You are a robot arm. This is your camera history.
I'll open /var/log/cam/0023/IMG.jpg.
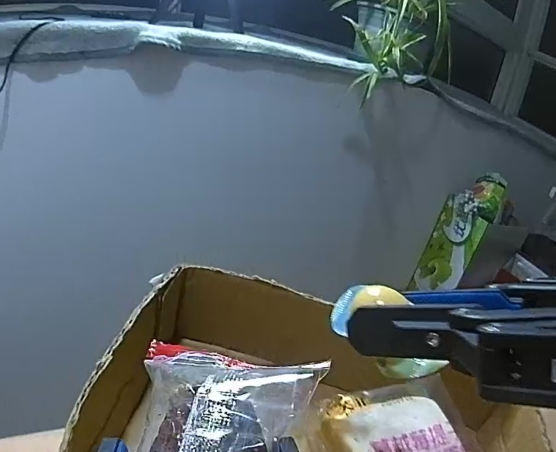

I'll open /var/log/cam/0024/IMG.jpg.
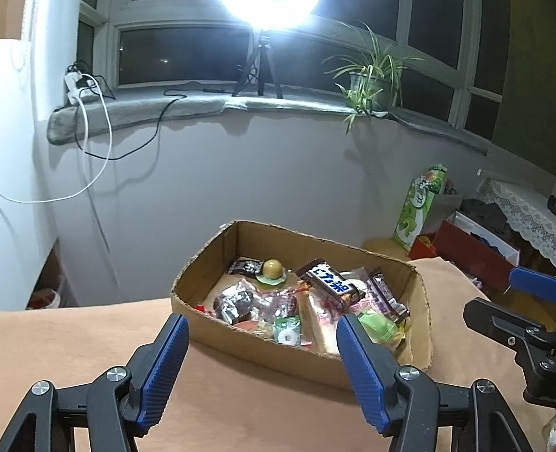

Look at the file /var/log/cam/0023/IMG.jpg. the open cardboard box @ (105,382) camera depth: 19.0 cm.
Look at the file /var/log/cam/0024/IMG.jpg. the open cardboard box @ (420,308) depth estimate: 28.0 cm.
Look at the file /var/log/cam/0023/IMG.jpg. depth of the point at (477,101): 189.6 cm.
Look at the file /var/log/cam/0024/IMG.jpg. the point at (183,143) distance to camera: 60.4 cm.
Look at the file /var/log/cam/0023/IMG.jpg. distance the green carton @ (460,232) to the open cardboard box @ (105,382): 82.8 cm.
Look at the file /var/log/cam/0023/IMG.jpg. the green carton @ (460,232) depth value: 87.7 cm.
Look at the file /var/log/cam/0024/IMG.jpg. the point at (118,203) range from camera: 61.5 cm.
